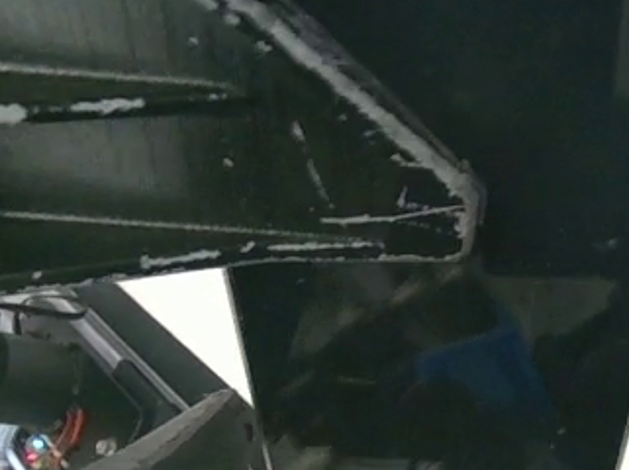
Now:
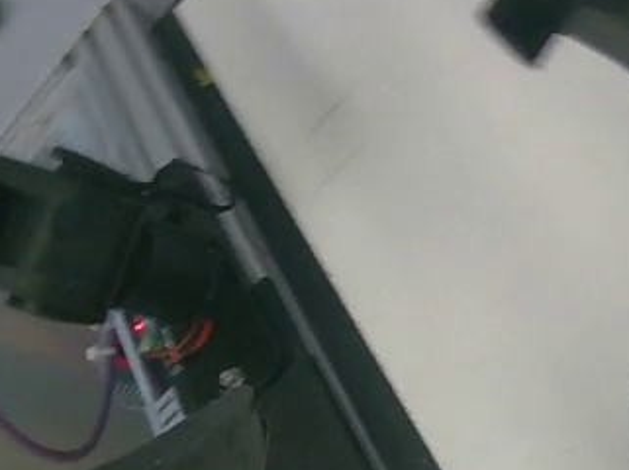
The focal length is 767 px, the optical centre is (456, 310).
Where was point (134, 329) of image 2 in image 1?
[25, 456]
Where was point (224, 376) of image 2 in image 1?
[100, 446]
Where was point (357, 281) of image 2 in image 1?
[193, 325]
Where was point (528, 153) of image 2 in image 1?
hidden
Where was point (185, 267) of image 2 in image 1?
[45, 365]
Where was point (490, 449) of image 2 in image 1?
hidden
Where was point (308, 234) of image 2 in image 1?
[149, 308]
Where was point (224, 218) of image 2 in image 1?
[78, 324]
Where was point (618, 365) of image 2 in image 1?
hidden
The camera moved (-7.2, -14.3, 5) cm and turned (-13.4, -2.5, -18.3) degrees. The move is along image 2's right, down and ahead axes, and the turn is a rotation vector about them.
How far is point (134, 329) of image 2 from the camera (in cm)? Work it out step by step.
In image 1: (25, 456)
Lens distortion: small
Without the rotation = (25, 456) rotated by (13.4, 2.5, 18.3) degrees = (71, 142)
Parallax in y = 142 − 329 = -187 px
Pixels from centre = 142 − 310 = -168 px
Depth = (focal length × move down − pixels from centre × move ahead) / parallax = (767 × (-14.3) − (-168) × 5) / (-187) = (-10968.1 − (-840)) / (-187) = -10128.1 / (-187) = 54.2 cm
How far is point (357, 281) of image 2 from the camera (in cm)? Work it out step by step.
In image 1: (193, 325)
Lens distortion: small
Without the rotation = (193, 325) rotated by (13.4, 2.5, 18.3) degrees = (259, 66)
Parallax in y = 66 − 281 = -215 px
Pixels from centre = 66 − 310 = -244 px
Depth = (focal length × move down − pixels from centre × move ahead) / parallax = (767 × (-14.3) − (-244) × 5) / (-215) = (-10968.1 − (-1220)) / (-215) = -9748.1 / (-215) = 45.3 cm
